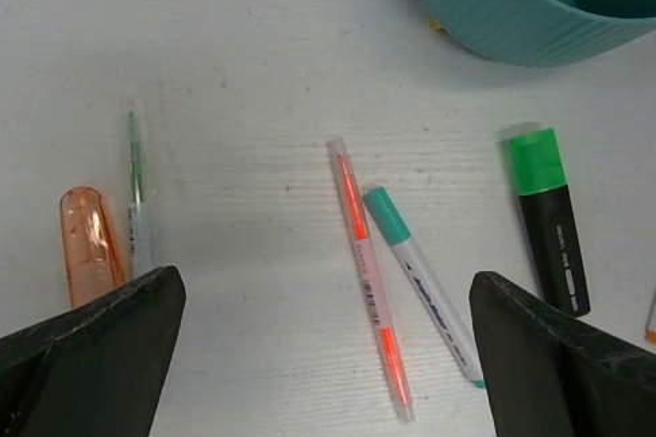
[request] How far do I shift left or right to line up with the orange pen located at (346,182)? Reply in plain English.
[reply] Measured sideways from the fingers, the position of the orange pen located at (346,182) is 0.6 cm right.
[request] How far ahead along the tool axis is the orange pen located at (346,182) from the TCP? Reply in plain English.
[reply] The remaining forward travel before the fingers are even with the orange pen located at (346,182) is 11.0 cm.
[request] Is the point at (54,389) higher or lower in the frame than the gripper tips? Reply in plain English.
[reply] In the frame, the point at (54,389) appears lower than the gripper tips.
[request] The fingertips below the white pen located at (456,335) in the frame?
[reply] No.
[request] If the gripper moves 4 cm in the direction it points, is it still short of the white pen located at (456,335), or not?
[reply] yes
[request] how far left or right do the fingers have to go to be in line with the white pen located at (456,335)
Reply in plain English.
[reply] To be in line with the white pen located at (456,335), the fingertips should slide 6.7 cm right.
